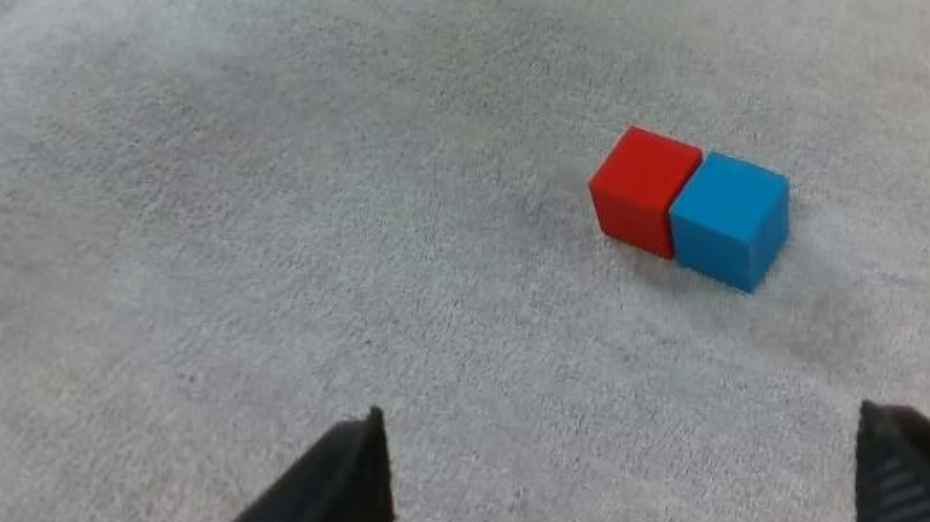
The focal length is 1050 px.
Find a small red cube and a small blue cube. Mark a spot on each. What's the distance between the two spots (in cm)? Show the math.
Small red cube: pixel (647, 166), depth ≈ 48.6 cm
Small blue cube: pixel (728, 216), depth ≈ 46.1 cm
Gap across the image ≈ 4.0 cm
Depth gap = 48.6 − 46.1 = 2.5 cm
Total distance = √(gap across the image² + depth gap²) = √(4.0² + 2.5²) = 4.7 cm
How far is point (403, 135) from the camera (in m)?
0.579
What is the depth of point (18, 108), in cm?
64.6
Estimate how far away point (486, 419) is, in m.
0.463
